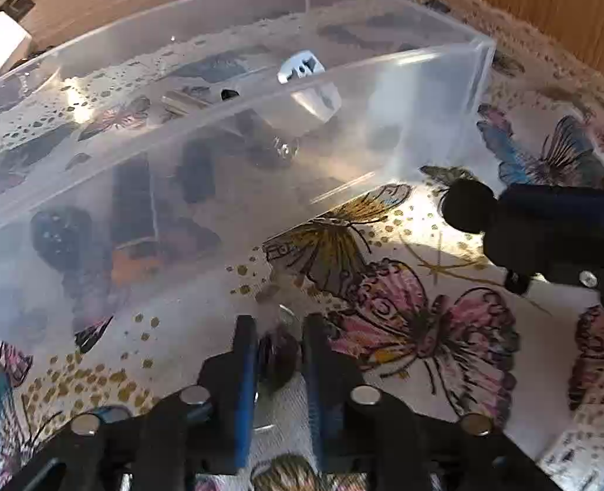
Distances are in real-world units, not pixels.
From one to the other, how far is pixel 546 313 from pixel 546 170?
0.344 ft

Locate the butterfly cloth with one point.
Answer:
(428,326)

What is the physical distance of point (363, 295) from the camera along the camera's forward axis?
14.3cm

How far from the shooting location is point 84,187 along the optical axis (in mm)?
85

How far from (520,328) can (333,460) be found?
0.341 feet

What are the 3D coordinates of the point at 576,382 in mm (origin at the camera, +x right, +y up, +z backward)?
(116, -57, -110)

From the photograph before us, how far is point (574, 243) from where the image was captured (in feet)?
0.274

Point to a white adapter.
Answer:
[302, 68]

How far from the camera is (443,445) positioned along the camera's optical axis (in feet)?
0.219

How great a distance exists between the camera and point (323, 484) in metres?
0.099

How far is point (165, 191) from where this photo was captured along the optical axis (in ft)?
0.343

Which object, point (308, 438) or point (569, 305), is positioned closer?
point (308, 438)

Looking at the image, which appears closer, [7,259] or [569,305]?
[7,259]

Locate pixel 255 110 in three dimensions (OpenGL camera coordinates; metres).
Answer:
(-0.014, 0.040, -0.100)

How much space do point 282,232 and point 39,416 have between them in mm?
134

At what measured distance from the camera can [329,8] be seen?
214 millimetres

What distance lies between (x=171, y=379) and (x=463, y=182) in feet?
0.415

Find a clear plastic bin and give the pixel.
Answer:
(428, 90)

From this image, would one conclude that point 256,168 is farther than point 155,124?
No

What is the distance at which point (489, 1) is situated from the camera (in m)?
0.282
